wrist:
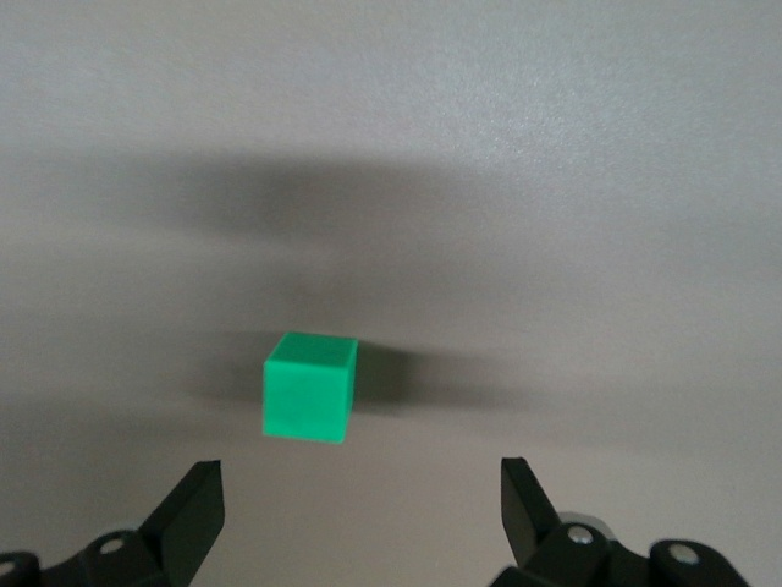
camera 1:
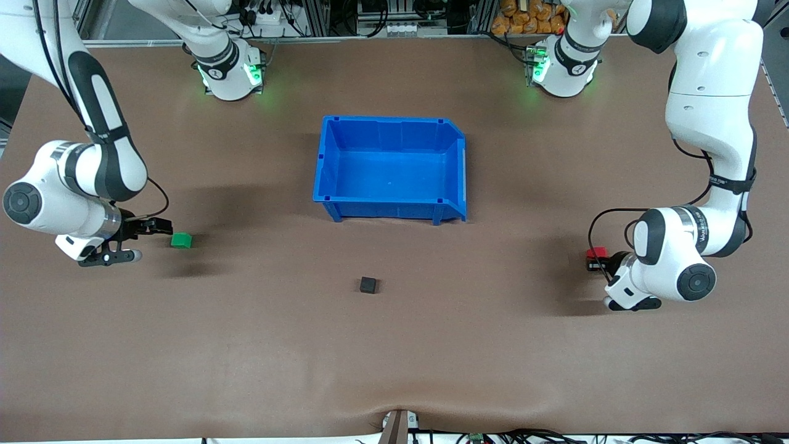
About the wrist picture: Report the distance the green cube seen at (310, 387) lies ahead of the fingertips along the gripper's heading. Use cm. 3.4 cm
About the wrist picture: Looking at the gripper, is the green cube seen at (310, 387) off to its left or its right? left
